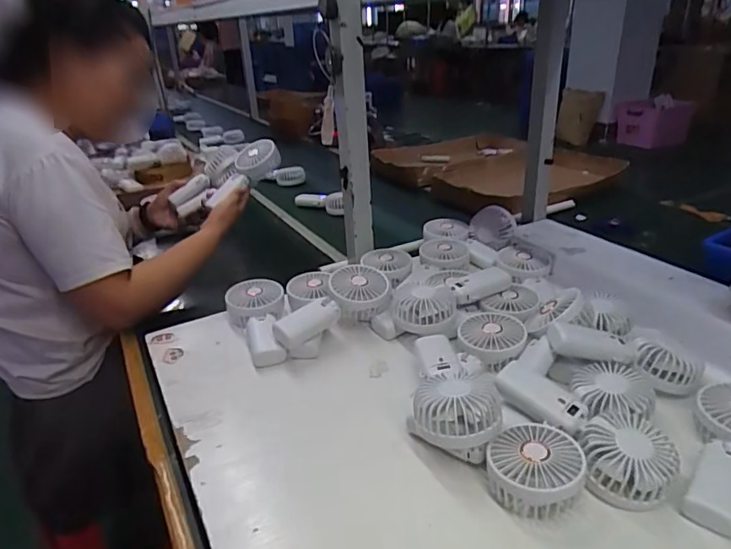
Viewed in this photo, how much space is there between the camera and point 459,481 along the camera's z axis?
1.692 ft

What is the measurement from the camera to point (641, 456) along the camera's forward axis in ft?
1.569

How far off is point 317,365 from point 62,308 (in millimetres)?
455

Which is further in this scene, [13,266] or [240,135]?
[240,135]

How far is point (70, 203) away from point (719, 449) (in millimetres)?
886

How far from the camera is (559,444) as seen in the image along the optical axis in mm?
495

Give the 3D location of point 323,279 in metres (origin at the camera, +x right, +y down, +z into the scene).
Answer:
(-0.067, 0.007, 0.834)

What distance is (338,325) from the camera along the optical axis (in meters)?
0.755

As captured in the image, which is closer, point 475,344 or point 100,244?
point 475,344

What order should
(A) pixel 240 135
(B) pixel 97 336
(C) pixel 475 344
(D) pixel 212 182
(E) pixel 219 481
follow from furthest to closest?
1. (A) pixel 240 135
2. (D) pixel 212 182
3. (B) pixel 97 336
4. (C) pixel 475 344
5. (E) pixel 219 481

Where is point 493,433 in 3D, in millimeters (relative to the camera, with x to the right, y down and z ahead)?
(123, 153, 497)

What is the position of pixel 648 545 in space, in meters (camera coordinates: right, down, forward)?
(0.245, 0.234, 0.448)

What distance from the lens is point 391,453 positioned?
1.808 ft

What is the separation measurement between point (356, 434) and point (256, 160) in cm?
66.4

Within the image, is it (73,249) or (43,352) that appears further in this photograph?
(43,352)

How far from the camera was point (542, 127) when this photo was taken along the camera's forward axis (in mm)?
1053

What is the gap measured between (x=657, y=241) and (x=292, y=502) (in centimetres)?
103.6

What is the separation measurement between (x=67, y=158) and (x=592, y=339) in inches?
31.18

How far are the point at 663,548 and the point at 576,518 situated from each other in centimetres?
7.1

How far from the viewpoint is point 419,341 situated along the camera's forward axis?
0.659 meters

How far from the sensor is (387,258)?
90.4 cm

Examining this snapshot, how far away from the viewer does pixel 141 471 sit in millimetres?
999

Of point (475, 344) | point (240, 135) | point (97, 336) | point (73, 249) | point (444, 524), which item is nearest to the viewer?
point (444, 524)
